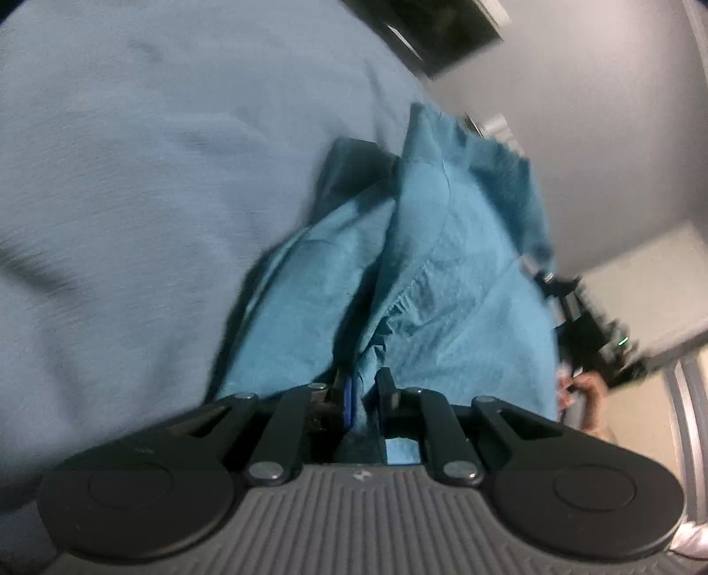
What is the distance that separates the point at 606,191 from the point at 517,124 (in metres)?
1.06

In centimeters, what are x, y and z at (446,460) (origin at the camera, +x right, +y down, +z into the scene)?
(1.9, 3.5, 6.3)

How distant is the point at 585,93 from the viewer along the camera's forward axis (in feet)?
5.21

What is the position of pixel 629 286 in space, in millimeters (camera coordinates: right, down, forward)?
(2589, -95, 2320)

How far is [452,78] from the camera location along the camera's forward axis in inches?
70.44

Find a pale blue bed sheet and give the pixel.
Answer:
[155,177]

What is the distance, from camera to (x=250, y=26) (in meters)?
0.25

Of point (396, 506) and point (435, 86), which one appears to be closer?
point (396, 506)

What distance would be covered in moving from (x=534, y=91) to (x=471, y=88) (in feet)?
1.53

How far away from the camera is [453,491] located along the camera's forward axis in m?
0.06

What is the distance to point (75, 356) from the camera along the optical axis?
0.296 ft

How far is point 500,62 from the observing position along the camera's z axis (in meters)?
1.61

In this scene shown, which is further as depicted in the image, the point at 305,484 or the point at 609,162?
the point at 609,162

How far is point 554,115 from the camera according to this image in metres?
1.80

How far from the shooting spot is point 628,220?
225.4 centimetres

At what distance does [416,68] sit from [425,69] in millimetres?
83

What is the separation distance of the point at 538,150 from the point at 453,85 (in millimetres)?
827

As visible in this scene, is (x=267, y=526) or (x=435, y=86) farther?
(x=435, y=86)
